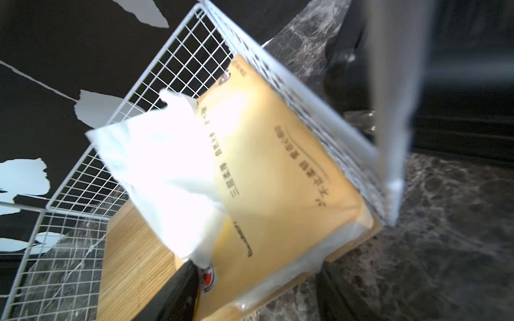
(1) displacement to the white tissue at pixel (166,166), fingertip origin, gripper axes
Solution: 5.0cm to the left, 4.2cm up, 2.6cm forward
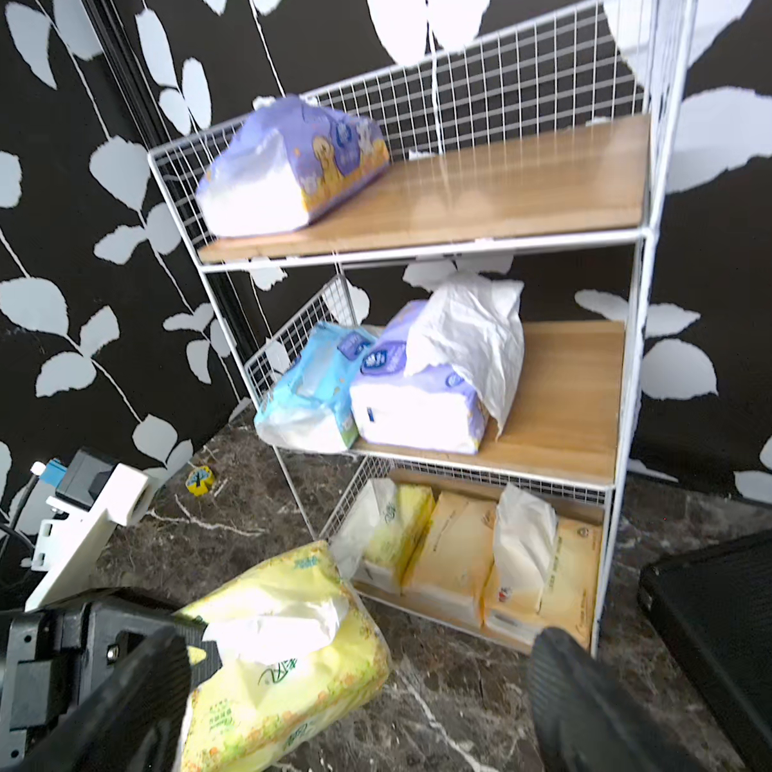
(2) displacement to the pale yellow pack at pixel (283,662), fingertip origin, gripper axes
Solution: 4.0cm to the left, 14.5cm down, 9.3cm forward
